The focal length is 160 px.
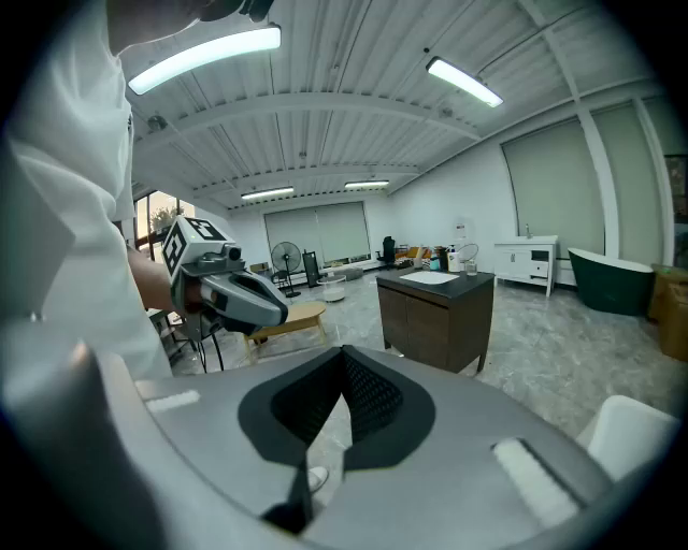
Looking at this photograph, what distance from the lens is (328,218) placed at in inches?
217.97

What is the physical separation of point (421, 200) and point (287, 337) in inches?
190.27

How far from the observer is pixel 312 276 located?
499.6 centimetres

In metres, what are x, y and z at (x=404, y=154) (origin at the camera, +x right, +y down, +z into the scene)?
(1.363, -2.658, 3.105)

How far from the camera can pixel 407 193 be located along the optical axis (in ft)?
15.76

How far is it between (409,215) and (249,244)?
5.45 m

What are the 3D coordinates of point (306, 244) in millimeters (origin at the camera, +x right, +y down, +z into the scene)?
(-1321, -917, 5517)

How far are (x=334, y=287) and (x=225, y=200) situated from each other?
4013 mm

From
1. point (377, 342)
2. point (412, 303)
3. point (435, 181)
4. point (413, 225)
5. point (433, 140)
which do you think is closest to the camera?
point (412, 303)

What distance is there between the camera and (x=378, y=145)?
268.8 centimetres

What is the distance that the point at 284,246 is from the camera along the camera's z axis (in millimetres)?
4212

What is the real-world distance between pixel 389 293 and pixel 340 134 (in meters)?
2.64

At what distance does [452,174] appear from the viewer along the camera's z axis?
10.184 feet

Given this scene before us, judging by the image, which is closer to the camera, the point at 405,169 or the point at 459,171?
the point at 459,171

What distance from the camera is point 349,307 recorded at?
2850 millimetres

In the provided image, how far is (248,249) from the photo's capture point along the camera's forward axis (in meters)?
5.05

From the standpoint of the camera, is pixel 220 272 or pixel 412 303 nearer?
pixel 220 272

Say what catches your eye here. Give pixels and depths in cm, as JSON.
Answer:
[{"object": "bottles", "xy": [453, 260], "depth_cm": 107.0}]
